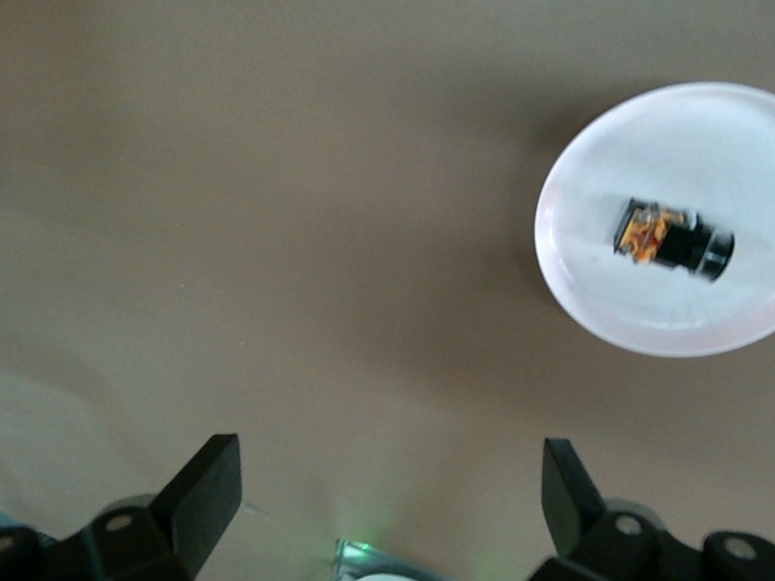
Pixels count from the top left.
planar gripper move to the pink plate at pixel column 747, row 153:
8 inches right, 4 inches up
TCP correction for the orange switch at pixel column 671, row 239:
6 inches right, 2 inches up
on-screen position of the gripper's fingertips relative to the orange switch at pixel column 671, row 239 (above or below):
below
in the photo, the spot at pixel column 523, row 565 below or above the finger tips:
below
